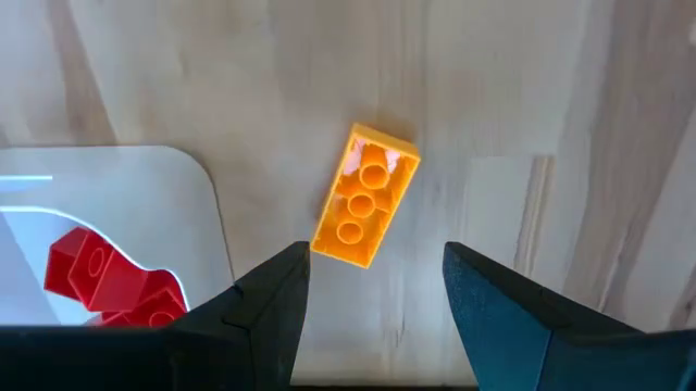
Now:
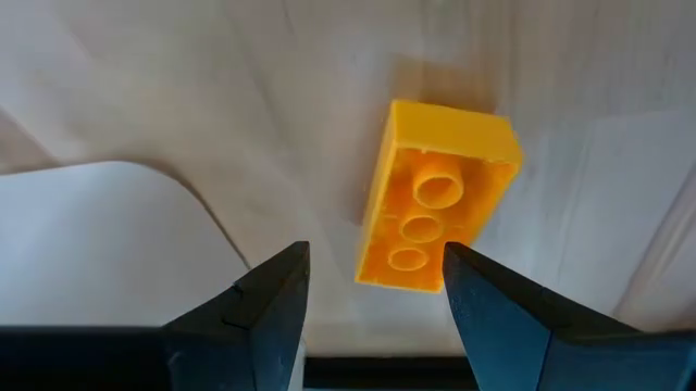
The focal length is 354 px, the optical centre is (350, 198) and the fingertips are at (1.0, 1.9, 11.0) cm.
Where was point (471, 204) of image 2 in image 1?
[392, 192]
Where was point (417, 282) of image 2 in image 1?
[354, 256]
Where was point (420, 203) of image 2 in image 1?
[362, 183]
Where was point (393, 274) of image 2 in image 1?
[338, 245]
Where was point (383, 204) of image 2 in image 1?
[336, 188]
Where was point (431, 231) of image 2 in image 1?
[367, 208]
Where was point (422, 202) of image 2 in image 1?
[364, 182]
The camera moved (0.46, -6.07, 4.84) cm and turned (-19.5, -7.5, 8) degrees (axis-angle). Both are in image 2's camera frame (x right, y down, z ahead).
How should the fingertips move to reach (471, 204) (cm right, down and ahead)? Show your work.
In image 1: (392, 192)
Lens distortion: small
Without the rotation = (392, 192) rotated by (19.5, 7.5, -8) degrees = (435, 54)
Shift in y = 54 - 204 = -150 px
Pixels from centre = 54 - 198 = -144 px
Depth = (focal length * move down - pixels from centre * move ahead) / shift = (354 * (-6.07) - (-144) * 4.84) / (-150) = (-2148.78 - (-696.96)) / (-150) = -1451.82 / (-150) = 9.7 cm
Right of the camera = (x - centre x) * depth / focal length = (471 - 350) * 9.7 / 354 = 3.3 cm
Down from the camera = (y - centre y) * depth / focal length = (204 - 198) * 9.7 / 354 = 0.2 cm
Offset = (right, down, depth) - fingertips = (3.3, 0.2, 9.7) - (1.0, 1.9, 11.0) = (2.3, -1.7, -1.3) cm
Between the fingers? no
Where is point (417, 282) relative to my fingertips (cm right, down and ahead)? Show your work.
In image 1: (354, 256)
Lens distortion: small
Without the rotation = (354, 256) rotated by (19.5, 7.5, -8) degrees = (401, 130)
Shift in y = 130 - 282 = -152 px
Pixels from centre = 130 - 198 = -68 px
Depth = (focal length * move down - pixels from centre * move ahead) / shift = (354 * (-6.07) - (-68) * 4.84) / (-152) = (-2148.78 - (-329.12)) / (-152) = -1819.66 / (-152) = 12.0 cm
Right of the camera = (x - centre x) * depth / focal length = (417 - 350) * 12.0 / 354 = 2.3 cm
Down from the camera = (y - centre y) * depth / focal length = (282 - 198) * 12.0 / 354 = 2.8 cm
Offset = (right, down, depth) - fingertips = (2.3, 2.8, 12.0) - (1.0, 1.9, 11.0) = (1.3, 0.9, 1.0) cm
Between the fingers? maybe
